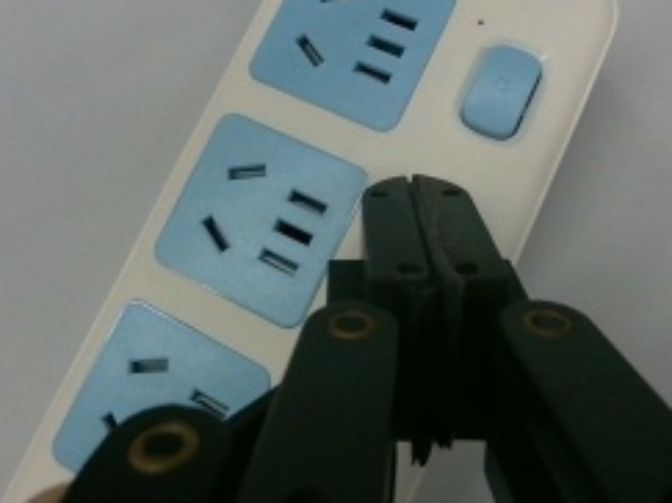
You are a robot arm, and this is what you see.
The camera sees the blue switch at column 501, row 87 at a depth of 12 centimetres.
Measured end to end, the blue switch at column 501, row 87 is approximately 2 centimetres.
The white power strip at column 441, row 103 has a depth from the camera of 12 centimetres.
